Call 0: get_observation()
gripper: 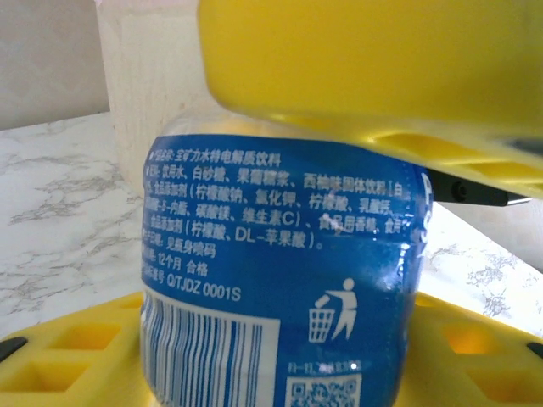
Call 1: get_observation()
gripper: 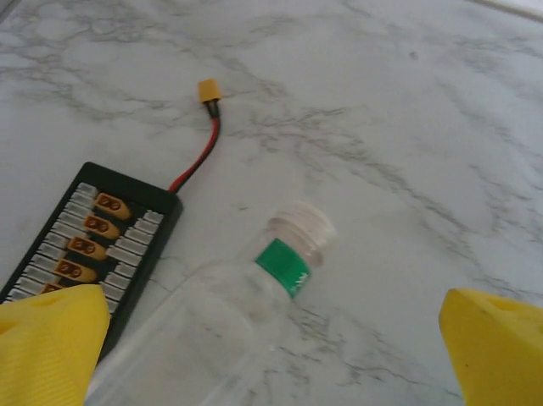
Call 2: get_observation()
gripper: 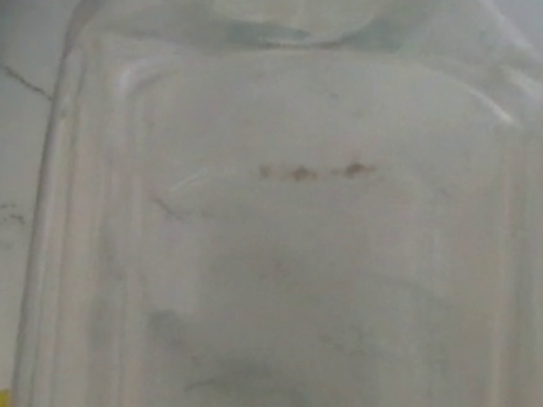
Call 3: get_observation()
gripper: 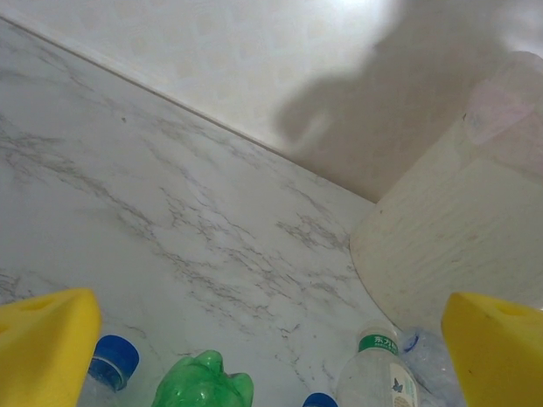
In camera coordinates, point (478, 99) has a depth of 38.4 cm.
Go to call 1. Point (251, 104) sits 26.0 cm from the camera.
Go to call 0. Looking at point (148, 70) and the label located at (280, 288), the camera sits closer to the label located at (280, 288).
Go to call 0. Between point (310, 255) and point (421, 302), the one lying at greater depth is point (421, 302).
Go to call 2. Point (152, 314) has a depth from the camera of 11.2 cm.
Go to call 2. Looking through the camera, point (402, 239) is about 11.7 cm away.
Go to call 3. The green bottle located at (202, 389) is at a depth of 20.9 cm.
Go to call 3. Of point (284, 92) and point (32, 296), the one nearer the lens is point (32, 296).
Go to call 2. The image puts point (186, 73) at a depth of 11.3 cm.
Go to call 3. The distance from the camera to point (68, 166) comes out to 32.3 cm.
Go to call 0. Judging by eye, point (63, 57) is 45.1 cm from the camera.
